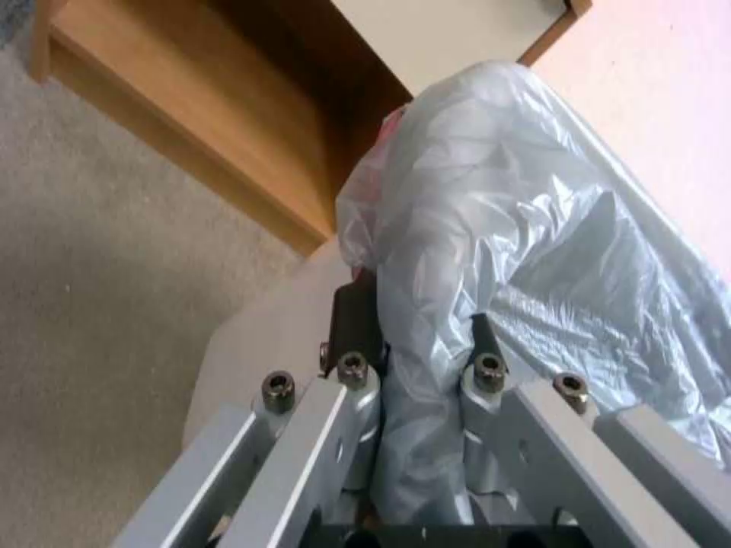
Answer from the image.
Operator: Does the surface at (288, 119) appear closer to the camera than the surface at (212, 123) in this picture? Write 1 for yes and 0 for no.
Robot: 0
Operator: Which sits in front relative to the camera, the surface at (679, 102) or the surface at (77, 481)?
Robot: The surface at (77, 481)
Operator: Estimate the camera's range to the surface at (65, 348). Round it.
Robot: About 35 centimetres
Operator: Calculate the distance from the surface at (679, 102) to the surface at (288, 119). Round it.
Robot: About 77 centimetres
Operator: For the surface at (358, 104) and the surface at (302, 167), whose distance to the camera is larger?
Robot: The surface at (358, 104)
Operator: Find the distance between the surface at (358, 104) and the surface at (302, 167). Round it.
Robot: About 16 centimetres
